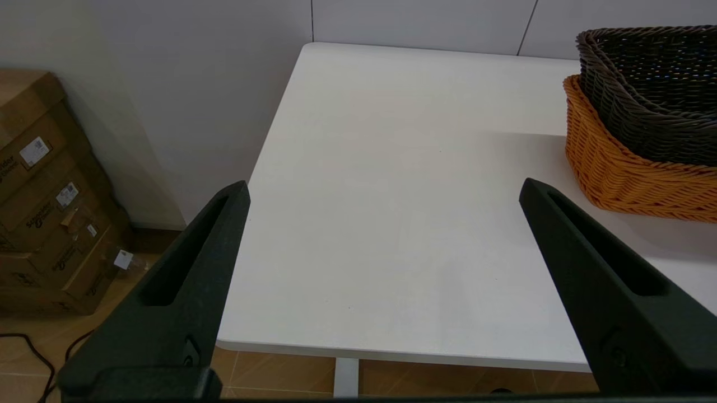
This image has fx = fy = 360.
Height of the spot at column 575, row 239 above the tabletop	21 centimetres
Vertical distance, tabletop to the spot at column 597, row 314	21 centimetres
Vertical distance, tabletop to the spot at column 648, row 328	22 centimetres
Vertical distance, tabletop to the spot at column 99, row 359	22 centimetres
